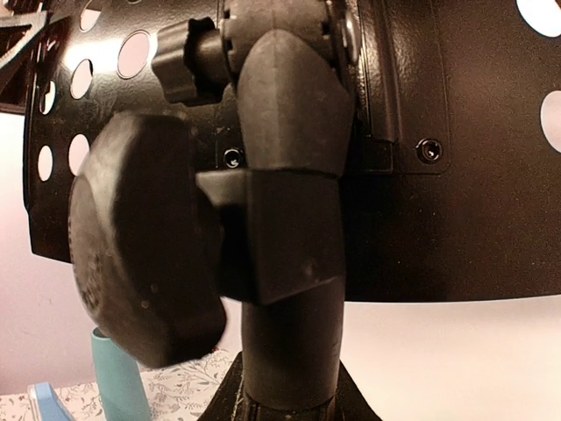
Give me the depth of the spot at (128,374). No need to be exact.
43 cm

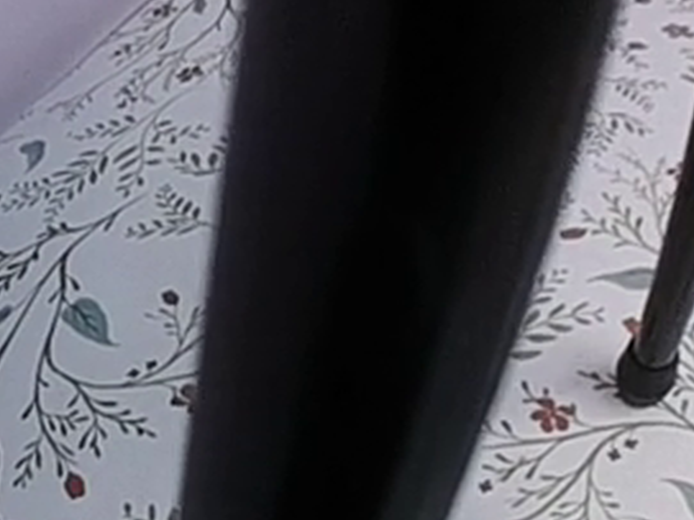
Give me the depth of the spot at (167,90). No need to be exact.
43 cm

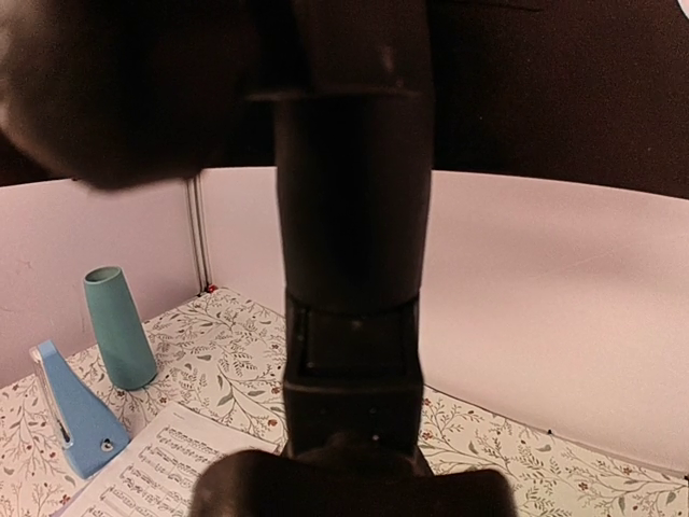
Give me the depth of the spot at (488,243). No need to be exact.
49 cm

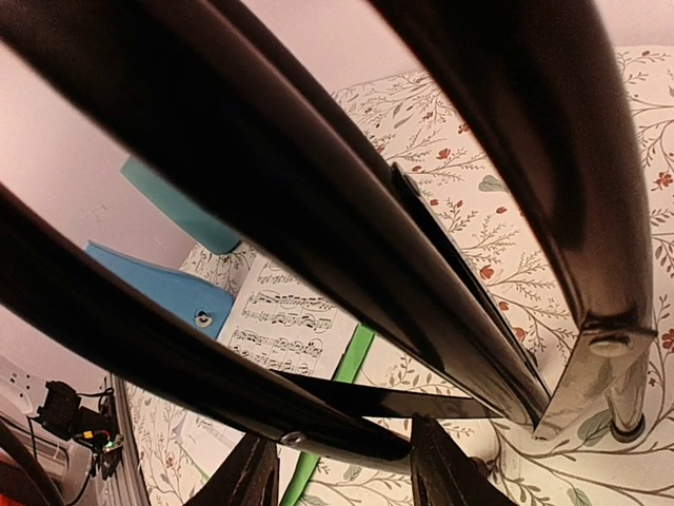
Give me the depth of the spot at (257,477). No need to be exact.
7 cm

